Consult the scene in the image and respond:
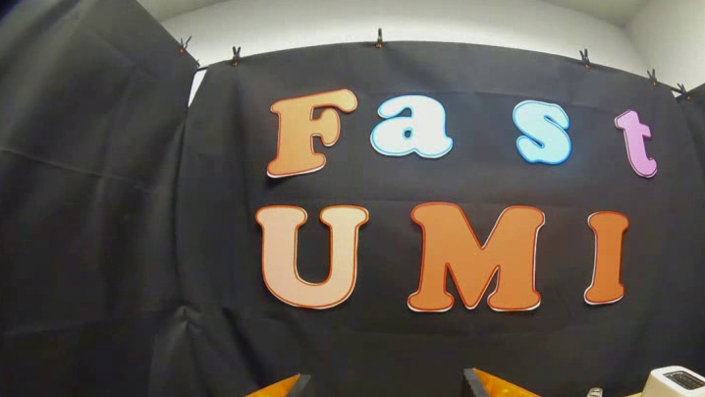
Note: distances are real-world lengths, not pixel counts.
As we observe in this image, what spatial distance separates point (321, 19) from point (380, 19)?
339 millimetres

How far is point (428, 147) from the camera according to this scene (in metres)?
0.797

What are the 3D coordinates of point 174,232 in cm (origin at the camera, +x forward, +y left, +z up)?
(79.9, 51.8, -9.5)

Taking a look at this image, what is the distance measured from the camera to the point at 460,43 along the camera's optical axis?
916mm

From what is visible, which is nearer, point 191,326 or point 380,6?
point 191,326

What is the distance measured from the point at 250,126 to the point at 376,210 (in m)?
0.511

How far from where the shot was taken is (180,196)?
84.8cm

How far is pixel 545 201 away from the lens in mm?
689

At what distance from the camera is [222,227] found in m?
0.866

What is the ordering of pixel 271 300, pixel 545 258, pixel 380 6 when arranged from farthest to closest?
pixel 380 6 → pixel 271 300 → pixel 545 258

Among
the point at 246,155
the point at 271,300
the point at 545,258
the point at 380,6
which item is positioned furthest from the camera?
the point at 380,6

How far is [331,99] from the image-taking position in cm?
90.6

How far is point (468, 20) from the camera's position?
4.046 ft

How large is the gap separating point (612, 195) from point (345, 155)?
0.757 meters

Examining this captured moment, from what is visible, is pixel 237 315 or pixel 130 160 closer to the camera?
pixel 130 160

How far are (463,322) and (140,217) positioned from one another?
88.0cm

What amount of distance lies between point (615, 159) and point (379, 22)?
1336 millimetres

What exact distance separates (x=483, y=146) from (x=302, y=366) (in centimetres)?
82.2

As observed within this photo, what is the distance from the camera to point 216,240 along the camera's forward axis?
852mm

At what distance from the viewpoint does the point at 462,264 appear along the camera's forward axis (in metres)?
0.688

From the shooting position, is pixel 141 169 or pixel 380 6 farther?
pixel 380 6

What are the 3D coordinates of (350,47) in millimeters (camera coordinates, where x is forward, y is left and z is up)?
(986, 19, 603)

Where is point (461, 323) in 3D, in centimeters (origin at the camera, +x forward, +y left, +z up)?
(66.2, -26.1, -33.7)
